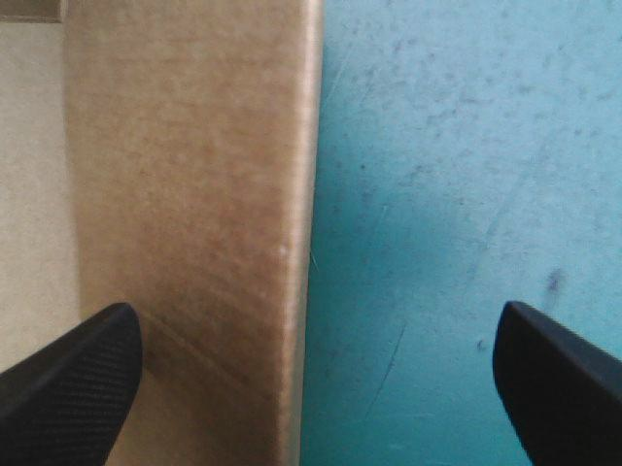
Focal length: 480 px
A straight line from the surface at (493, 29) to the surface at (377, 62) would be four centimetres long.
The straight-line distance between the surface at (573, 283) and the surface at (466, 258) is four centimetres.
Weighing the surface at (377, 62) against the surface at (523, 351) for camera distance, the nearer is the surface at (523, 351).
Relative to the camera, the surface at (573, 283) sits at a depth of nineteen centimetres.
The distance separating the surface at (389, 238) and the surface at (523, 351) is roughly nine centimetres.
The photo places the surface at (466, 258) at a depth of nineteen centimetres.
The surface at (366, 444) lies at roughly twenty-one centimetres from the camera.
